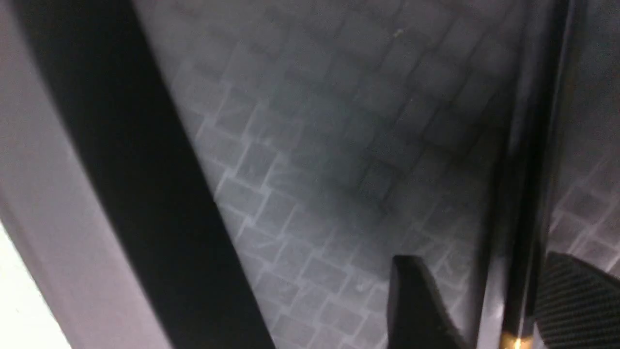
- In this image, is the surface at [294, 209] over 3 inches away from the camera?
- yes
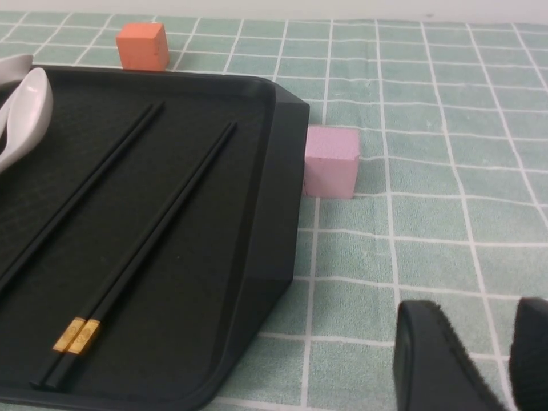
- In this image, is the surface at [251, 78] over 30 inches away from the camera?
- no
